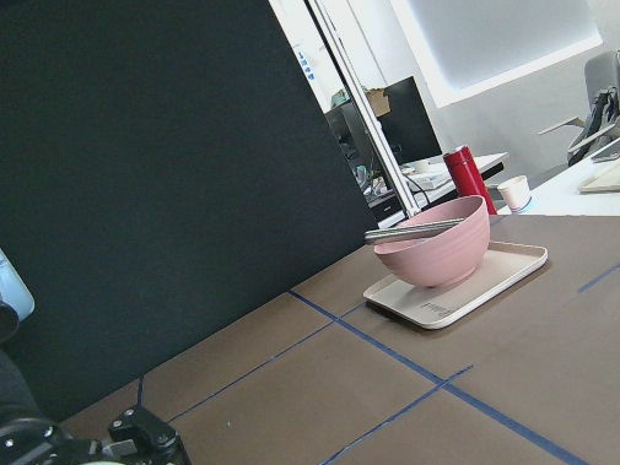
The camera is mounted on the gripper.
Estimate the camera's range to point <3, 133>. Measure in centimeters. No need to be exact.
122 centimeters
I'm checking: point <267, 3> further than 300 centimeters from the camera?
no
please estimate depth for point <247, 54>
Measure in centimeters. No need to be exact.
137 centimeters
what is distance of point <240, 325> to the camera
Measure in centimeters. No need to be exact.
131 centimeters
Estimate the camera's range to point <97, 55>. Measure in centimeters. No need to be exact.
127 centimeters
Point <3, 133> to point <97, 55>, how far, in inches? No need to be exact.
10 inches
